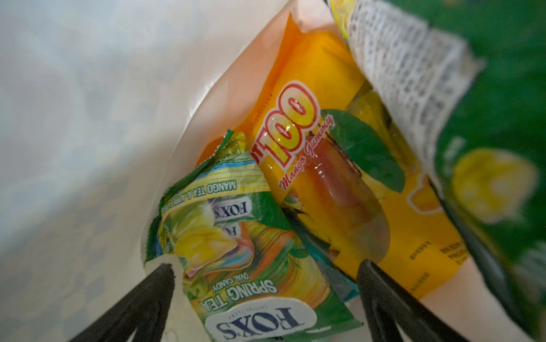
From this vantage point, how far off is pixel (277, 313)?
138 mm.
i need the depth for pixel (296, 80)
119 mm.
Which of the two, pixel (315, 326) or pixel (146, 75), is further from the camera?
Pixel (315, 326).
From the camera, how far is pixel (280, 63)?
128 mm.
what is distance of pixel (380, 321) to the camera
81 mm.
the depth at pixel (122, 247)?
138 mm.
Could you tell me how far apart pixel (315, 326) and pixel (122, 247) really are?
150 mm.
